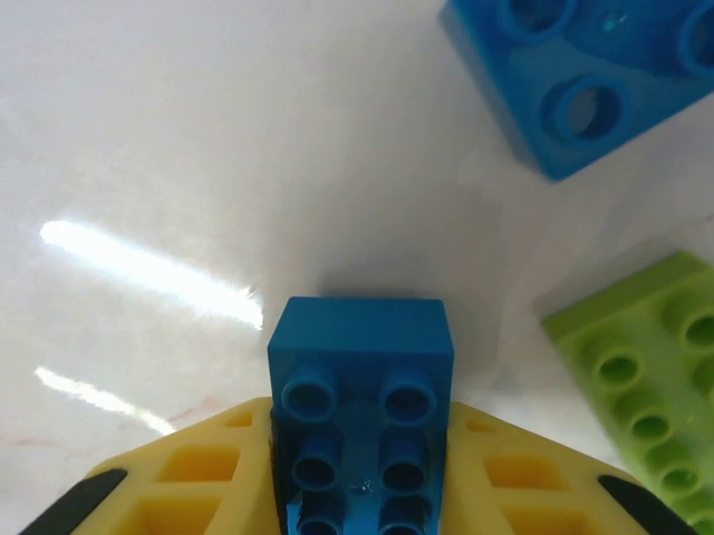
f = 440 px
(1) Point column 488, row 185 to point column 650, row 433, how far, in inches? Answer in JSON.
Solution: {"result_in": 2.4}
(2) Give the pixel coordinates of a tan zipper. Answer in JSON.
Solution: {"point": null}
(3) Point to a blue brick, then give the depth in inches. Answer in JSON.
Solution: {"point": [359, 357], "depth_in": 2.9}
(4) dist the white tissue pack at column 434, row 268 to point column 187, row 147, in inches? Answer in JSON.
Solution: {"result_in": null}
